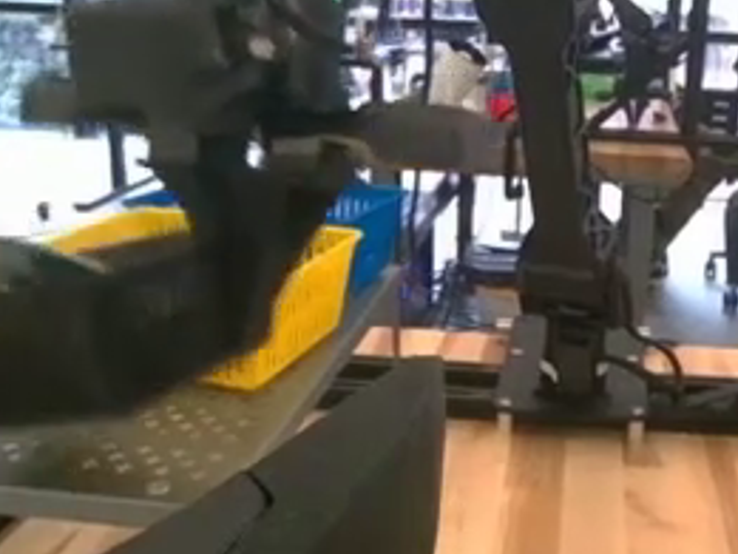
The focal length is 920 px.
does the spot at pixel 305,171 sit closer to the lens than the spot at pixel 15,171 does yes
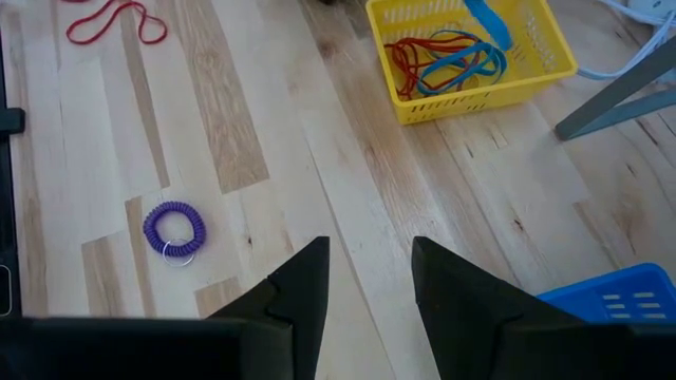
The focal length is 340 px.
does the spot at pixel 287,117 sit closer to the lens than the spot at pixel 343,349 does no
